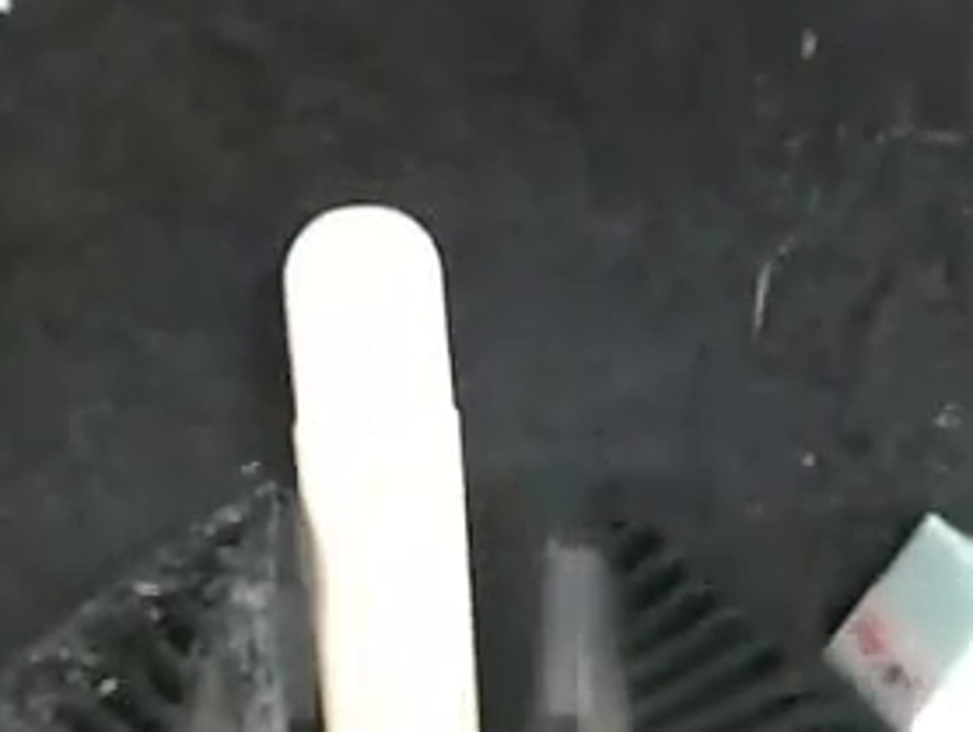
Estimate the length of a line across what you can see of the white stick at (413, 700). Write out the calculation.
True size: about 1.2 cm
Opposite edges: (320, 706), (474, 697)
Apparent size = sqrt((474 - 320)^2 + (706 - 697)^2) = 154 px
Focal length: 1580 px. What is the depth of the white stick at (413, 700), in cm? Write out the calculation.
Distance = focal length * true size / apparent size = 1580 * 1.2 / 154 = 12.3 cm
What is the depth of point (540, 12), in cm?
12.0
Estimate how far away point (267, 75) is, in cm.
11.9
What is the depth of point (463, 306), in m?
0.127
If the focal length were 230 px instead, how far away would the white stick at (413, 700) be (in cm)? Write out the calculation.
Distance = focal length * true size / apparent size = 230 * 1.2 / 154 = 1.8 cm
